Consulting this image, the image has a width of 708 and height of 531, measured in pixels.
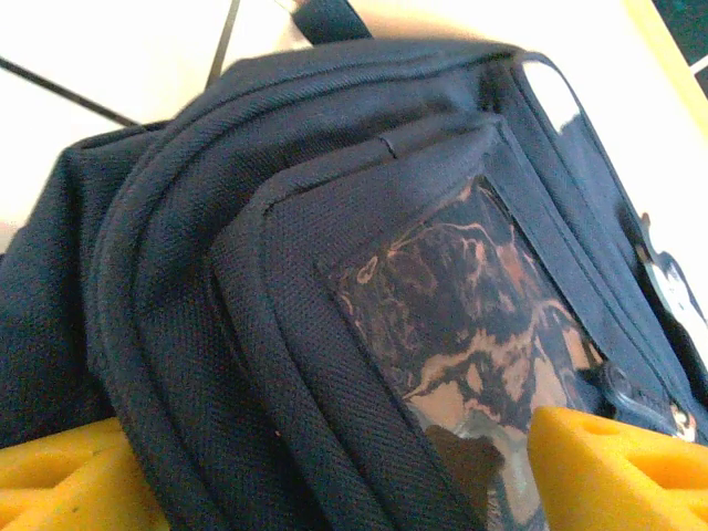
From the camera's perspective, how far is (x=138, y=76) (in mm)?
152

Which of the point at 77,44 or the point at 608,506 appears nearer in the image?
the point at 608,506

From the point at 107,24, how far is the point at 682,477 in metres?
0.198

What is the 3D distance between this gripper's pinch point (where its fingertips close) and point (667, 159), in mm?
347

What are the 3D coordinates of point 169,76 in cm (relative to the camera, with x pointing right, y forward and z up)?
(-6.7, 15.9, 7.0)

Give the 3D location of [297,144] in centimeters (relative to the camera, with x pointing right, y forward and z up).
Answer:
(-1.4, 11.2, 3.2)

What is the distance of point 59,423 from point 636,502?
0.324 feet

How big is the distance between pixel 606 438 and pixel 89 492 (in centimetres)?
8.2

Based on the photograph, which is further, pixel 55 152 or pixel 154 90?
pixel 154 90

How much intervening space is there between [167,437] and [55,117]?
0.112 m

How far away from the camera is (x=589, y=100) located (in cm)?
27.9

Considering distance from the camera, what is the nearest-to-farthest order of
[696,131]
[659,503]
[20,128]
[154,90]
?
[659,503] < [20,128] < [154,90] < [696,131]

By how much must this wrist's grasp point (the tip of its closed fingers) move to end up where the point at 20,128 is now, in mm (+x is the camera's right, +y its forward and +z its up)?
(-97, 31, 74)

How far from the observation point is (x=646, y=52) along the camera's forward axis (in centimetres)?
25.2

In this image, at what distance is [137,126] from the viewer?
140mm

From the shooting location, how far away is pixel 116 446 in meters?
0.071

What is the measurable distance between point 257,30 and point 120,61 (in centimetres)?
6.8

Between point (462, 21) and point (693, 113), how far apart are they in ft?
0.581

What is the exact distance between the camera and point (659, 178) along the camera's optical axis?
34.0cm

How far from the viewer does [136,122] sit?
147 mm

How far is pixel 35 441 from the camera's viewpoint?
7.2 centimetres

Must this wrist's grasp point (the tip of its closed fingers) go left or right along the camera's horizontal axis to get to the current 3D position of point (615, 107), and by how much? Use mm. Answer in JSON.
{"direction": "right", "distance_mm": 171}

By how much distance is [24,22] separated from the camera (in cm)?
13.2

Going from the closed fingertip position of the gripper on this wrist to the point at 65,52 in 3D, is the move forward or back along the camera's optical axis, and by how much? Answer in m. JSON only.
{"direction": "forward", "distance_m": 0.044}

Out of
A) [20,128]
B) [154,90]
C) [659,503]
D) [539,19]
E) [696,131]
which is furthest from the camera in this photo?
[696,131]

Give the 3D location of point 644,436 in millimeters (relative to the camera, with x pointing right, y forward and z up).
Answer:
(51, 76, -30)

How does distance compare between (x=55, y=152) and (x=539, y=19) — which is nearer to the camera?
(x=55, y=152)
